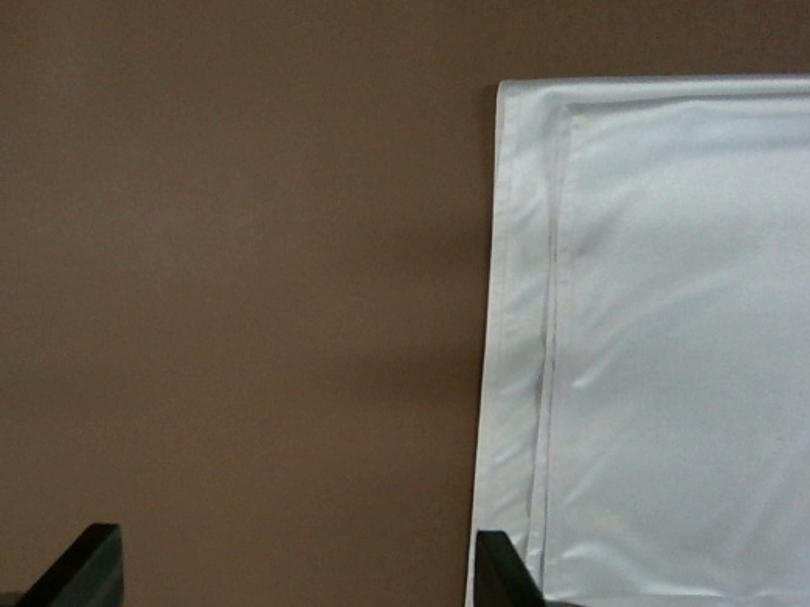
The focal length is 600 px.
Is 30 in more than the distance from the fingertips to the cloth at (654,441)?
yes

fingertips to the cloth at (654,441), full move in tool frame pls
9.3 in to the right, 1.6 in down and 10.2 in forward

